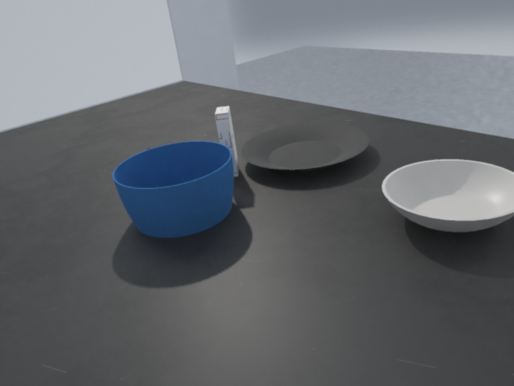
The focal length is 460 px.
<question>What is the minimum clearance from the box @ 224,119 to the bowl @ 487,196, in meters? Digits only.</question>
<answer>0.192</answer>
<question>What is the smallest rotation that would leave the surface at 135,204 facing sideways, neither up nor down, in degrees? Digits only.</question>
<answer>6</answer>
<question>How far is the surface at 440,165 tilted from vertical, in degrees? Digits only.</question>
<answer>29</answer>
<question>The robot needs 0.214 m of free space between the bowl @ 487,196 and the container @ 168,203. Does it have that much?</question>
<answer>No.</answer>
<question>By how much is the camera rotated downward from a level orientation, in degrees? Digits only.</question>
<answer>26</answer>
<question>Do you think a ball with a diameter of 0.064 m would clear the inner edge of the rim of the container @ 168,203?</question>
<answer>Yes.</answer>
